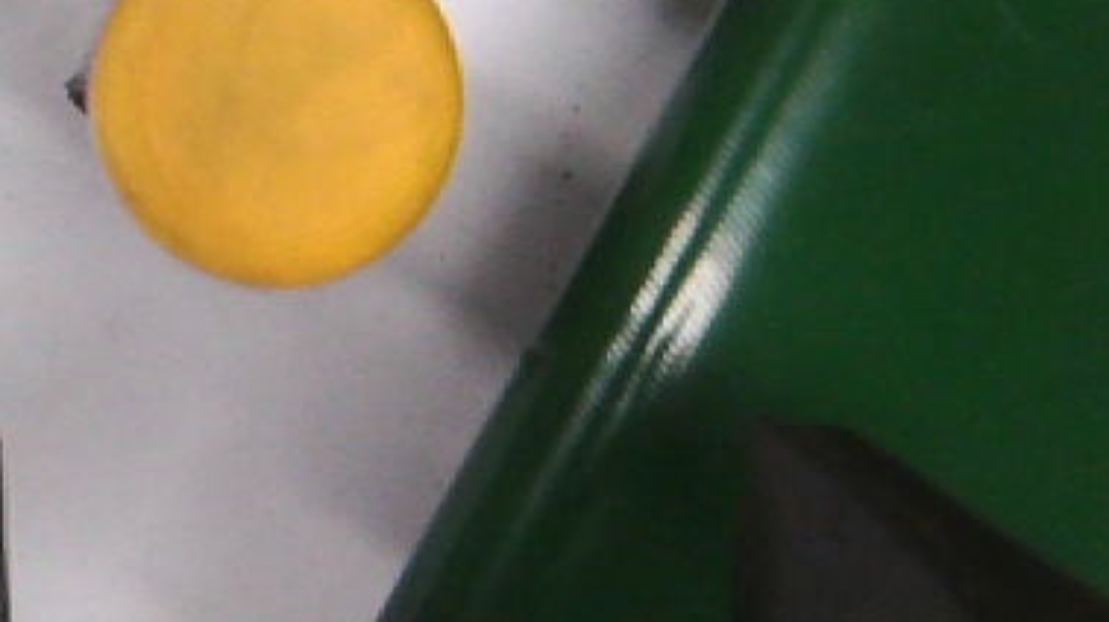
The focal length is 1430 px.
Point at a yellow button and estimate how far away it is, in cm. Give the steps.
Location: (274, 77)
Edge pixels: (116, 180), (441, 17)
Apparent span = sqrt((441 - 116)^2 + (180 - 17)^2) = 364 px
True span: about 3.7 cm
Depth = focal length * true span / apparent span = 1430 * 3.7 / 364 = 14.5 cm
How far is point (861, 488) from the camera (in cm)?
10.6
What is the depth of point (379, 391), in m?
0.228
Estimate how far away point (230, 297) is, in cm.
22.2
